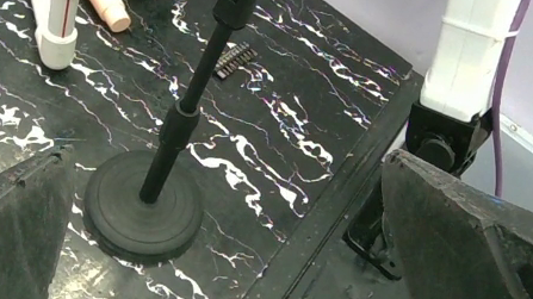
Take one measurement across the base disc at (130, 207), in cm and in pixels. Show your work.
Actual size ≈ 10.4 cm
Opposite edges: (85, 207), (202, 207)
Size in the image = 202 − 85 = 117 px
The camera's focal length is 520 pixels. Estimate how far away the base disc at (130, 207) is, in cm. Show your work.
Depth = focal length × actual size / size in the image = 520 × 10.4 / 117 = 46.2 cm
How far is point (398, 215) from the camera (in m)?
0.136
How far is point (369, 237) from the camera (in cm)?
53.0
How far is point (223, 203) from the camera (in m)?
0.507
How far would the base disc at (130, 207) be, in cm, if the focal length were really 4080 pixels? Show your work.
Depth = focal length × actual size / size in the image = 4080 × 10.4 / 117 = 362.7 cm
